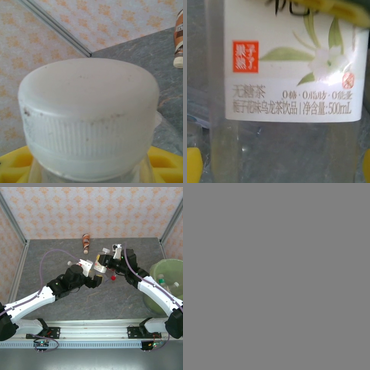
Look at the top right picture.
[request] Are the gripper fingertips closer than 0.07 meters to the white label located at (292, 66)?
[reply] Yes
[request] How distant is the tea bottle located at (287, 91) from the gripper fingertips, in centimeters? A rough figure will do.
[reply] ~4 centimeters
